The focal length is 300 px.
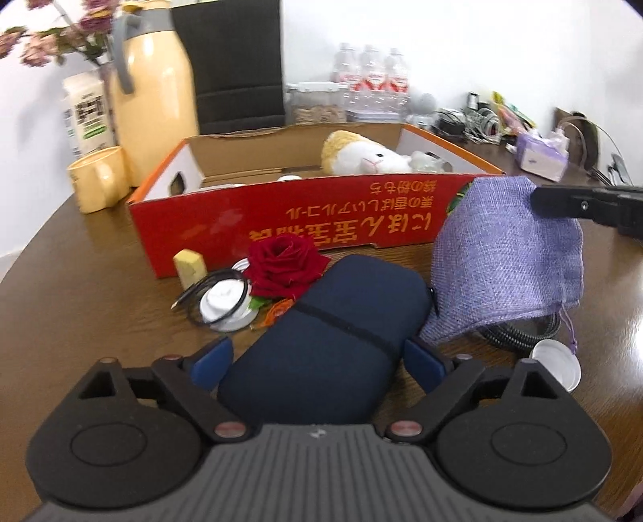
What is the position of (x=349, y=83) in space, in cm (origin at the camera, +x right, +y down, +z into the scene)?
(6.6, -41.8, 58.3)

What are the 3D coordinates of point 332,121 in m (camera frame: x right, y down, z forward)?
(0.026, -0.293, 0.548)

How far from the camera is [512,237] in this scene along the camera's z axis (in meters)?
0.150

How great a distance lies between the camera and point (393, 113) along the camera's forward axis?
57.9cm

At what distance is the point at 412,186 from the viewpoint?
223mm

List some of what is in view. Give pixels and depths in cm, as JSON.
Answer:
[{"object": "purple woven pouch", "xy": [502, 265], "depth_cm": 14.6}, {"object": "small yellow block", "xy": [188, 267], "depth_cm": 19.7}, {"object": "brown table", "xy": [80, 281], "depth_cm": 22.5}, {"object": "black ribbed hose", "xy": [519, 335], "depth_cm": 16.1}, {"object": "white lid", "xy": [225, 299], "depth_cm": 18.2}, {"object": "red cardboard box", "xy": [281, 217], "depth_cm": 21.7}]

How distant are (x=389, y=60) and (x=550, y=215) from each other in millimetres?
651

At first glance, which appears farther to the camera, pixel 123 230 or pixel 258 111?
pixel 258 111

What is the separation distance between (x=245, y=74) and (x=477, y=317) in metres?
0.559

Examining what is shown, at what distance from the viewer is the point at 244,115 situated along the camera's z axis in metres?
0.517

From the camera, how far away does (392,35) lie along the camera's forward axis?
0.566 meters

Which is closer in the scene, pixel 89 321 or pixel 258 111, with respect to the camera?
pixel 89 321

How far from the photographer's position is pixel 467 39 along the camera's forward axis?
1.941ft

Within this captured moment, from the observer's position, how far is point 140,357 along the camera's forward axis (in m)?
0.165

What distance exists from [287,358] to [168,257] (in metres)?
0.142

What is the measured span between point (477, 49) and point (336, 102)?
542mm

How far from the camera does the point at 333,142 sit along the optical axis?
0.320 metres

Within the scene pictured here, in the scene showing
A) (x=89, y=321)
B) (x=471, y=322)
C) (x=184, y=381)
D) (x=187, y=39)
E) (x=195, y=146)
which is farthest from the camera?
(x=187, y=39)
